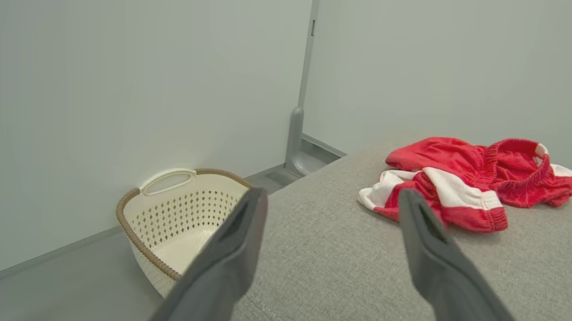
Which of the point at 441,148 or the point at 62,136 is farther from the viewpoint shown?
the point at 62,136

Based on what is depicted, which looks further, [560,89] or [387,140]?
[560,89]

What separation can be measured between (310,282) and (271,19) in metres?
0.604

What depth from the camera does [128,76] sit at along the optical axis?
1.814ft

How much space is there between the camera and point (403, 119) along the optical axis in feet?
3.013

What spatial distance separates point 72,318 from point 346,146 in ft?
2.658

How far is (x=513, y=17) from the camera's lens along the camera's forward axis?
27.16 inches

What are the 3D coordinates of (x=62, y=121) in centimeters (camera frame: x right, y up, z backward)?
(-32.3, 5.5, -51.3)

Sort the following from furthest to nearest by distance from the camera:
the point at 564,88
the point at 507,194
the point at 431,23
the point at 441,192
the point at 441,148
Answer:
the point at 431,23 > the point at 564,88 > the point at 441,148 > the point at 507,194 > the point at 441,192

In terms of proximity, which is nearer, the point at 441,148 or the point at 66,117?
the point at 441,148

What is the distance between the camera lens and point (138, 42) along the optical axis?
1.782ft

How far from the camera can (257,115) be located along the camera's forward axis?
802mm

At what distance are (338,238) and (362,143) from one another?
77.1 cm

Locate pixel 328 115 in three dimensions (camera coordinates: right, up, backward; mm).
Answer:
(140, 147, -1079)

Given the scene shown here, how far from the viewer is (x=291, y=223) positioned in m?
0.306

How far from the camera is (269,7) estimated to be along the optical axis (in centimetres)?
69.5

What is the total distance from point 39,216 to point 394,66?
84.0 centimetres

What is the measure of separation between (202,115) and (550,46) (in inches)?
29.41

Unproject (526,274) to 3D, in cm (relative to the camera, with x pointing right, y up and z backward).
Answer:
(20.5, -9.8, -25.5)

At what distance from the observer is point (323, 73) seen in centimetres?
104.4

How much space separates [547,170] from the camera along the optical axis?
0.348m

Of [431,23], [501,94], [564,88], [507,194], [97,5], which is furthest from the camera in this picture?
[431,23]

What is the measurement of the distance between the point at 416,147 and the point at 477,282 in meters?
0.371
